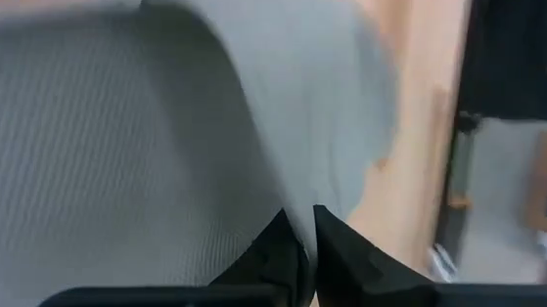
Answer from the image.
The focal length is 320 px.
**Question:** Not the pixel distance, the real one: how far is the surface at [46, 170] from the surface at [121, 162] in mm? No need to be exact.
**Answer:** Approx. 24 mm

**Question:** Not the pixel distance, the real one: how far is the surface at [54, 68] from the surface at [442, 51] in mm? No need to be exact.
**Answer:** Approx. 225 mm

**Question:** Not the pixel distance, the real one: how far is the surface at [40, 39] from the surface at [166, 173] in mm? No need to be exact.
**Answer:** Approx. 61 mm

